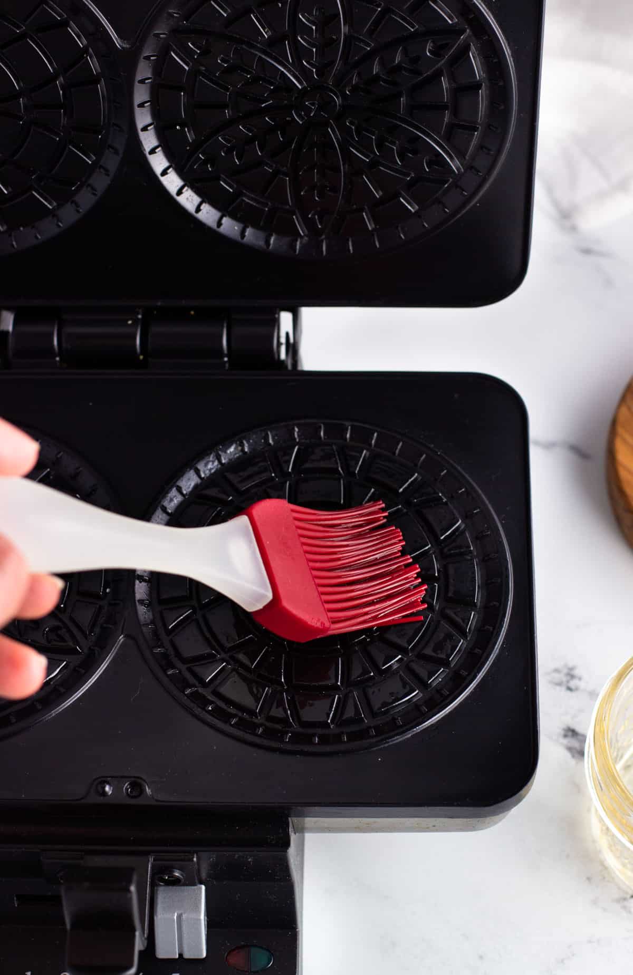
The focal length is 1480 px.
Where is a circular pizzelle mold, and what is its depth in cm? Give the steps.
Pixel: (344, 664)
Edges: (157, 670), (497, 523)
Size in pixels = sqrt((497 - 157)^2 + (670 - 523)^2) = 370 px
Real size: about 12.0 cm
Depth = focal length * real size / size in pixels = 1480 * 12.0 / 370 = 48.0 cm
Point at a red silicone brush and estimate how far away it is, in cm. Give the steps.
Pixel: (334, 570)
Edges: (259, 547), (421, 598)
Size in pixels = sqrt((421 - 259)^2 + (598 - 547)^2) = 170 px
Real size: about 5.4 cm
Depth = focal length * real size / size in pixels = 1480 * 5.4 / 170 = 47.0 cm
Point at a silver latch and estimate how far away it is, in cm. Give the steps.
Pixel: (180, 922)
Edges: (180, 886), (183, 957)
Size in pixels = sqrt((183 - 180)^2 + (957 - 886)^2) = 71 px
Real size: about 2.2 cm
Depth = focal length * real size / size in pixels = 1480 * 2.2 / 71 = 45.9 cm
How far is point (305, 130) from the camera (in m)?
0.503
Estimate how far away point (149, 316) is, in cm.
53.4
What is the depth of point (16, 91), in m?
0.500
